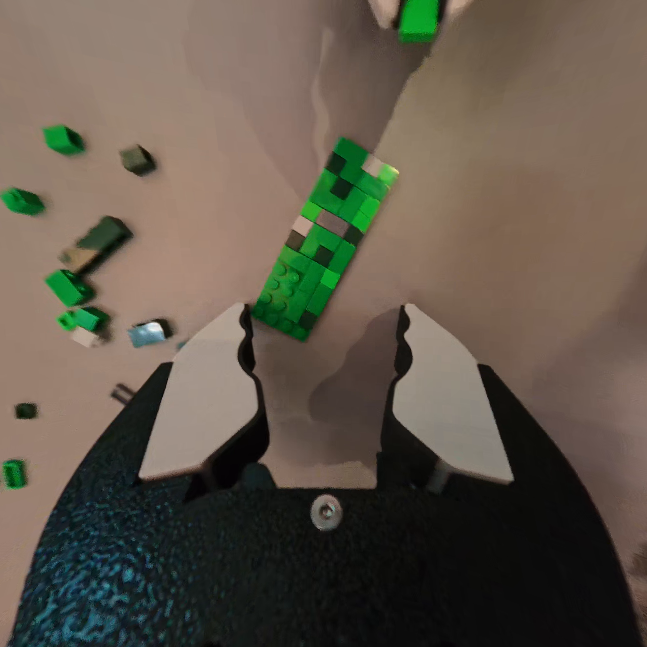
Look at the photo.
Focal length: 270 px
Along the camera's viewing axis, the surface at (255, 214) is 13.6 cm out.
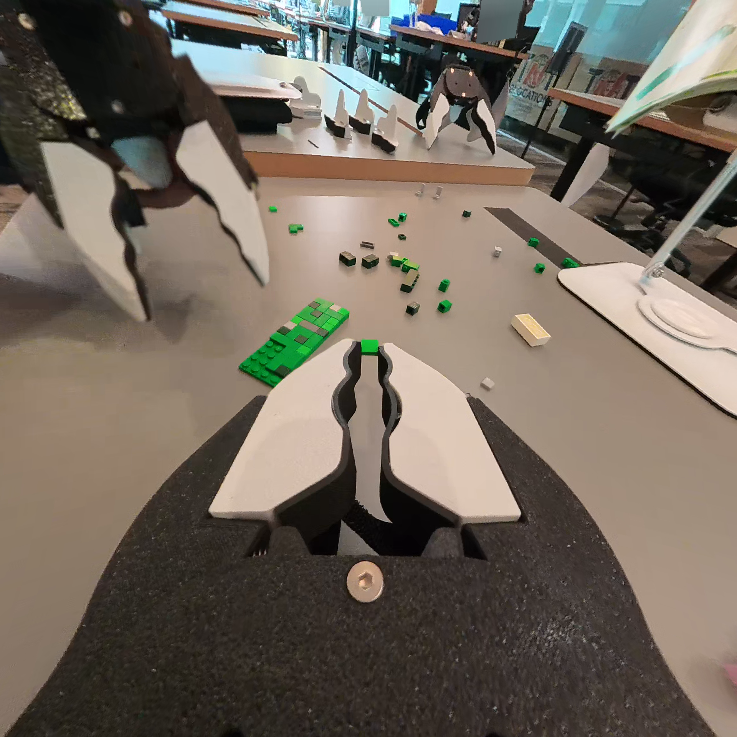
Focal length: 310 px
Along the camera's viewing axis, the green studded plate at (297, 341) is 23.2 cm out.
